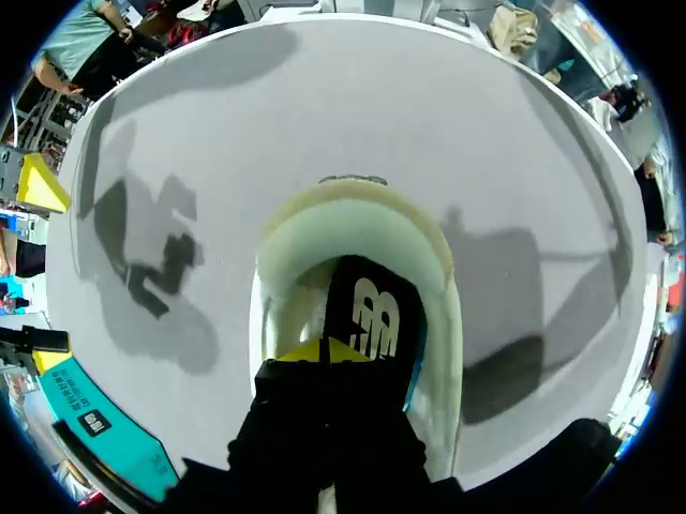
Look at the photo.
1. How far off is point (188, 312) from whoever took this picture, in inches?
I'd say 6.5 inches.
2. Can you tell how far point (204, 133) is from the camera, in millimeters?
Around 170 millimeters.
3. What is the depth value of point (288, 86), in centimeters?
The depth is 16.6 centimeters.
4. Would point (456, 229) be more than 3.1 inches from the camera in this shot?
Yes
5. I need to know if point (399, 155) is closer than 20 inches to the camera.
Yes
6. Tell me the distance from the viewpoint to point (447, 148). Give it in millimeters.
Point (447, 148) sits about 155 millimeters away.
